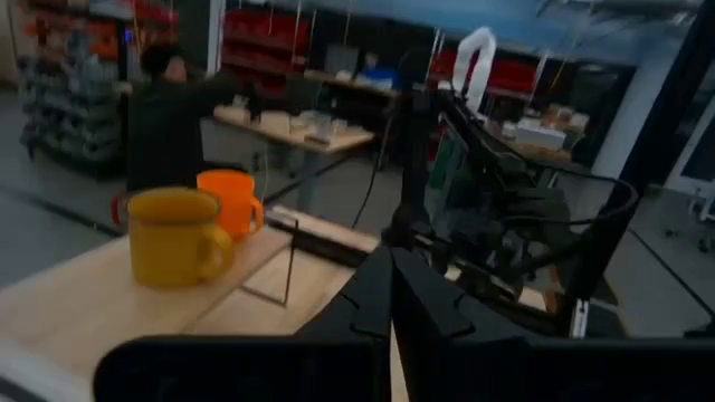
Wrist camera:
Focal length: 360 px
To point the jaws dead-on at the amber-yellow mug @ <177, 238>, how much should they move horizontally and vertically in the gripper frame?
22.3 cm to the left and 12.4 cm down
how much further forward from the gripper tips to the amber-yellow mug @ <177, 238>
28.2 cm
